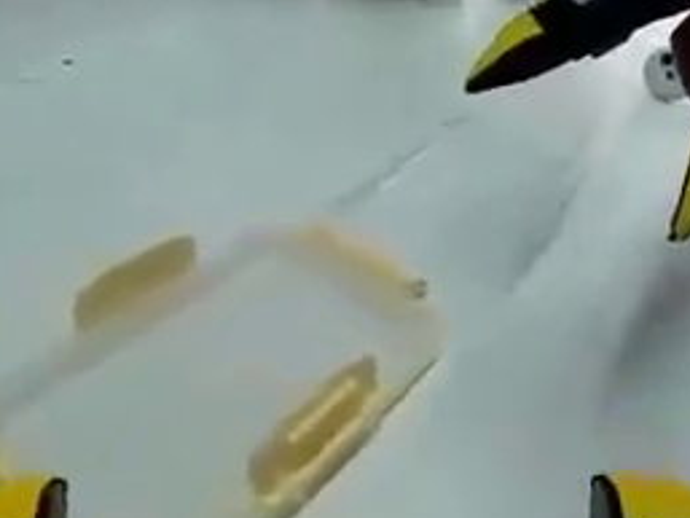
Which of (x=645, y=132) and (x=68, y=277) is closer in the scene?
(x=68, y=277)

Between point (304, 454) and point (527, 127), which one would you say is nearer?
point (304, 454)

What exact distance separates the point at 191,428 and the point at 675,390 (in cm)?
20.9

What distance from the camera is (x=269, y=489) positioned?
16.2 centimetres

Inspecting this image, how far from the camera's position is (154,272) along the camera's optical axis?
0.223 meters

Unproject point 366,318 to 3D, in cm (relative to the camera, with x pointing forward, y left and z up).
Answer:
(25.1, -0.9, -2.6)

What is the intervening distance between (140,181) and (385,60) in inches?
11.78

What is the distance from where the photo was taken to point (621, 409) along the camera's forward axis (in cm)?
21.7

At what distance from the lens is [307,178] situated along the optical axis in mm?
340

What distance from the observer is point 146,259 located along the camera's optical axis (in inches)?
8.52

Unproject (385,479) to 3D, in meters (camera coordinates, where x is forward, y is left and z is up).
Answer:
(0.188, -0.014, -0.077)

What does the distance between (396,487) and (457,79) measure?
41.7cm

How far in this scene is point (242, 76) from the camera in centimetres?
46.5

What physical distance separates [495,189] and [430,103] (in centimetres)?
13.4

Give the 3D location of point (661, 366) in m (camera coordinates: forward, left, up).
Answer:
(0.237, -0.150, -0.053)

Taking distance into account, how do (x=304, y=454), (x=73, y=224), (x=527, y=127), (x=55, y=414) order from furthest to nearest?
(x=527, y=127) → (x=73, y=224) → (x=55, y=414) → (x=304, y=454)

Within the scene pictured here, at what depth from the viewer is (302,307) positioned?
0.252m

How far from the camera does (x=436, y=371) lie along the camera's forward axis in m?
0.230

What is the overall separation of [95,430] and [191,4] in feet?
2.045

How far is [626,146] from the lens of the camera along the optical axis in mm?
433

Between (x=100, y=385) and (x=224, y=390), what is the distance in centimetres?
4.9

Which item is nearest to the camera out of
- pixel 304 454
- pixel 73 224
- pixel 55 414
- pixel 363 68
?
pixel 304 454
